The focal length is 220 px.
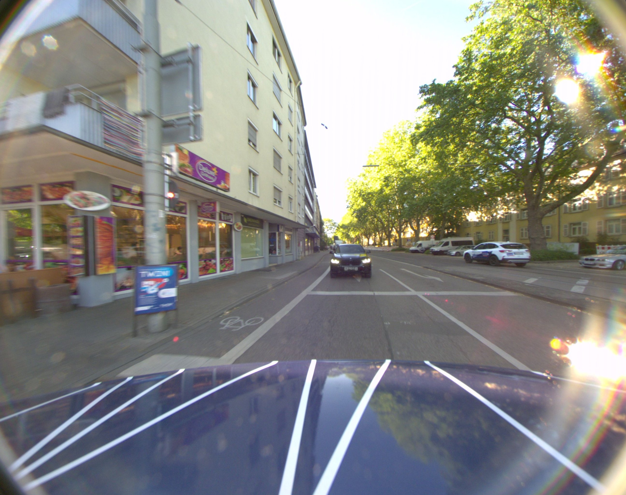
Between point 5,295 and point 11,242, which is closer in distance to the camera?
point 5,295

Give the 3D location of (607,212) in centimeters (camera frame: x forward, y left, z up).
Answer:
(2350, -3133, 400)

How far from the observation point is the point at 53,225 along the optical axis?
7.23 meters

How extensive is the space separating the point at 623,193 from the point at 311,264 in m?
32.3

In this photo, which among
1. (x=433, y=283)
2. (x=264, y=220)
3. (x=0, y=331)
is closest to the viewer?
(x=0, y=331)

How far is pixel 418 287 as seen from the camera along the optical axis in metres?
9.28

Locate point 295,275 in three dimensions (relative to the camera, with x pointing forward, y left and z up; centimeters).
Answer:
(1204, 102, -138)

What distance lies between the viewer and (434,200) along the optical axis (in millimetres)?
30722

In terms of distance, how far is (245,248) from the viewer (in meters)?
13.4

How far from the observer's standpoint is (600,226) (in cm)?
2407

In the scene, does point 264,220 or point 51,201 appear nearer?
point 51,201

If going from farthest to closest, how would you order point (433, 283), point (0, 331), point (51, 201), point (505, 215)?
point (505, 215), point (433, 283), point (51, 201), point (0, 331)

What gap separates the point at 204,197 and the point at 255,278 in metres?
4.62

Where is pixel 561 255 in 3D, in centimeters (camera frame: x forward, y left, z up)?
(1771, -1994, -48)

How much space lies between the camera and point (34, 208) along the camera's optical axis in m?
5.54

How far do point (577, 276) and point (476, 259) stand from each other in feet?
17.2

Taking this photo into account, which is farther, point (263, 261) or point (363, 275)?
point (263, 261)

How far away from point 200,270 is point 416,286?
896cm

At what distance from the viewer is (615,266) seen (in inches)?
497

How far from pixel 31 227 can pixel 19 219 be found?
31 cm

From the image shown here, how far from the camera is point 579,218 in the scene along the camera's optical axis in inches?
1032

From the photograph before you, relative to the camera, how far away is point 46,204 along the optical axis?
18.0ft

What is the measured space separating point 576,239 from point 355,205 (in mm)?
48537
